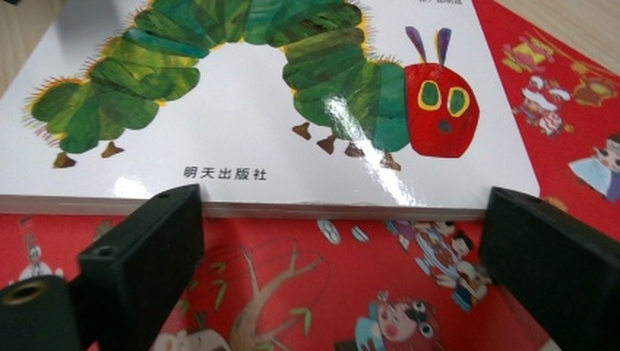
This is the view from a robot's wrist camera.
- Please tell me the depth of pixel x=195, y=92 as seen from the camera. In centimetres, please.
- ~10.8 cm
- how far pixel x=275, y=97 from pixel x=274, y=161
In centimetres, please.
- ~2.5 cm
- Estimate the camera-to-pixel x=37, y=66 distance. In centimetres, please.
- ~12.1 cm
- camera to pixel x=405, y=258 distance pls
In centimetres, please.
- ~9.7 cm
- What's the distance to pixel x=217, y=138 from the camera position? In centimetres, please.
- ~9.8 cm
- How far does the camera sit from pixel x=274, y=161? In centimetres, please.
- ~9.4 cm
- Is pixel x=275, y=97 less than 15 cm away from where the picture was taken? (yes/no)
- yes
